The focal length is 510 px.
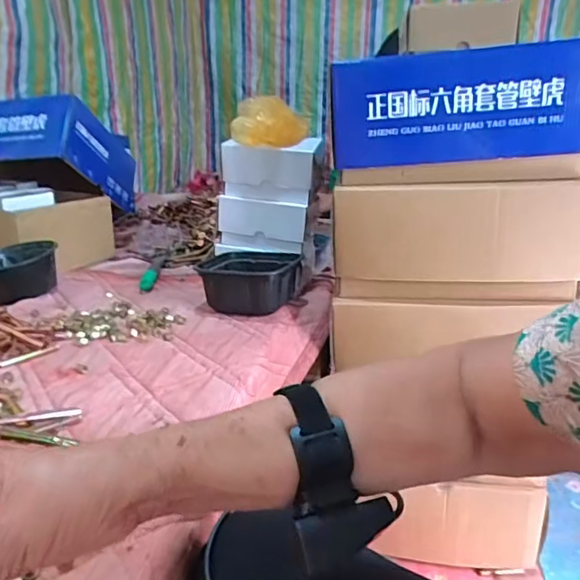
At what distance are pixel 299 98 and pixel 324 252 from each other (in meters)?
1.589

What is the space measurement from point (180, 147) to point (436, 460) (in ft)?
7.324

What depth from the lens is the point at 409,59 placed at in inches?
29.36

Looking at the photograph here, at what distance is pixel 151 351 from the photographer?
0.740m

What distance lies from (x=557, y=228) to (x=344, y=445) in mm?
584

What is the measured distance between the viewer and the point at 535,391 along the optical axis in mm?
281

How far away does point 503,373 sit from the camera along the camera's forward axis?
311 mm

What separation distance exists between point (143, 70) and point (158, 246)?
3.390ft

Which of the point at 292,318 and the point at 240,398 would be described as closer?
the point at 240,398

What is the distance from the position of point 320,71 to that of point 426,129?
76.80 inches

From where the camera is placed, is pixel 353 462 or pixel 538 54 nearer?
pixel 353 462

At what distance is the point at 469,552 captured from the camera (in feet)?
3.073

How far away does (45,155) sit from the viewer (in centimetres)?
105.5

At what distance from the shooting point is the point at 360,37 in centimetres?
240.6

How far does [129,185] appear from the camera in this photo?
4.231ft

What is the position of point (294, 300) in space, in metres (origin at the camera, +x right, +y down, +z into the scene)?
(0.009, 0.019, 0.951)

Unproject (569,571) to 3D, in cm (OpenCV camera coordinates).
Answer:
(51.7, 52.0, 93.8)

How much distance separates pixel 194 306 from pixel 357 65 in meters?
0.477

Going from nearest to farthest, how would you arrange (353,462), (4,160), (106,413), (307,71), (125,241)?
(353,462) < (106,413) < (4,160) < (125,241) < (307,71)

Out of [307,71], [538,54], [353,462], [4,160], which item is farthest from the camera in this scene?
[307,71]

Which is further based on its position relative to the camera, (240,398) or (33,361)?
(33,361)

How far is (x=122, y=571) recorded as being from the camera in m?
0.392

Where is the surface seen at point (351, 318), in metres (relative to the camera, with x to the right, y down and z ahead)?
(0.100, 0.046, 0.826)
